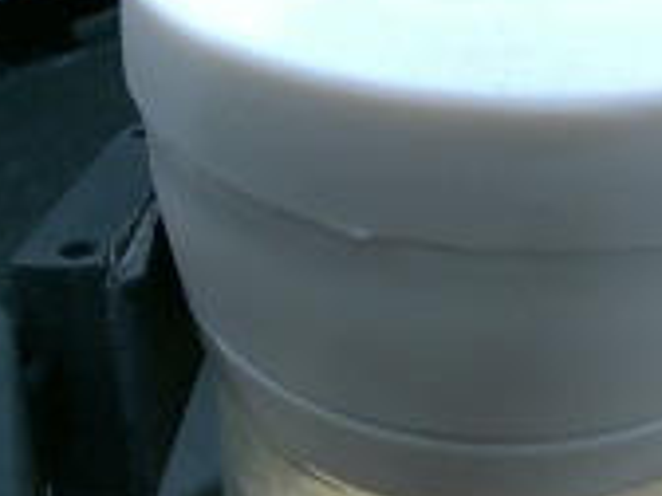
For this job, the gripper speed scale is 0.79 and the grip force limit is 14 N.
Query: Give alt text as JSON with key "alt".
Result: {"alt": "Close-up of a round white lid on a container, with dark parts at the left"}
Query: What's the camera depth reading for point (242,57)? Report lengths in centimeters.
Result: ~5.6 cm
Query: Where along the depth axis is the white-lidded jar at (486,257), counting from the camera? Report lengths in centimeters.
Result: ~5.7 cm
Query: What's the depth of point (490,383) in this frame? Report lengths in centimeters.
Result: ~6.4 cm
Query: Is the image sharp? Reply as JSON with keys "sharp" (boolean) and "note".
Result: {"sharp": false, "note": "The picture is soft and low in detail."}
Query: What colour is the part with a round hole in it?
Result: It is dark grey or black.
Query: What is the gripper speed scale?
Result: It's 0.79.
